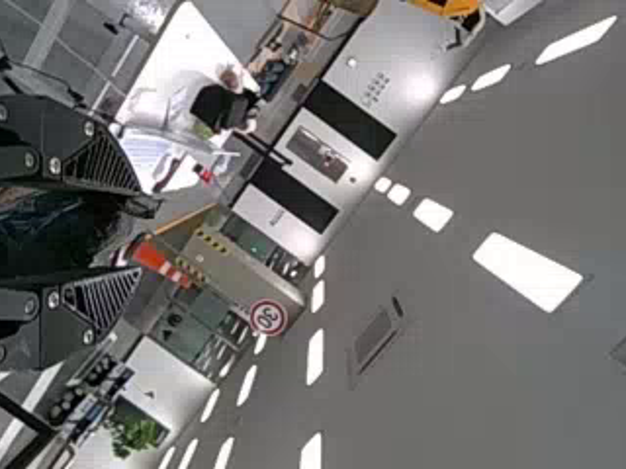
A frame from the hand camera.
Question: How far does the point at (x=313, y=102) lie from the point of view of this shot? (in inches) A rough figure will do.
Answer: 348in

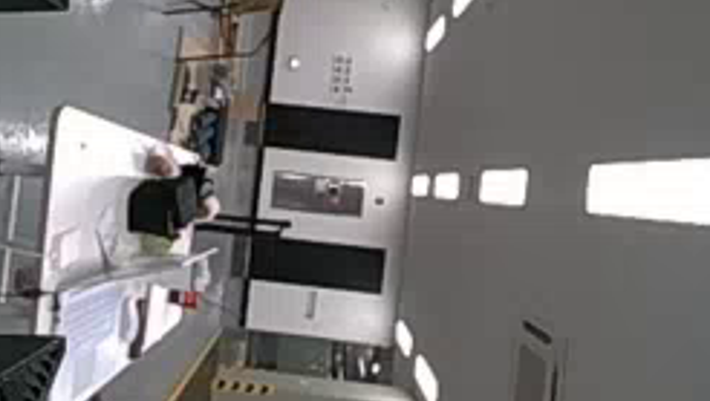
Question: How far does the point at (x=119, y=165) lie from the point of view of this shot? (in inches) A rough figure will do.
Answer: 54in

